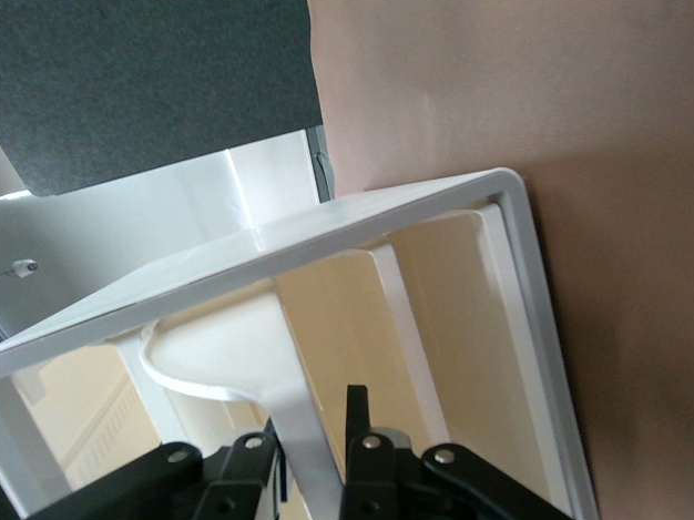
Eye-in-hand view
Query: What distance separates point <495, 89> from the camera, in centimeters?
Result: Roughly 24.9 centimeters from the viewpoint.
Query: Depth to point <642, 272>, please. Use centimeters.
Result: The depth is 19.0 centimeters.
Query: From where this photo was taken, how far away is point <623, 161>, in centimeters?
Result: Estimated at 18.2 centimeters.
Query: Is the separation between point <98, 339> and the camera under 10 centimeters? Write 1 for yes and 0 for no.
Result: 0
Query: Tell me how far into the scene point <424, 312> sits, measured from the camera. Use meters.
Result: 0.319 meters, roughly.
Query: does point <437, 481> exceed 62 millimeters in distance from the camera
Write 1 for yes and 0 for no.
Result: 1
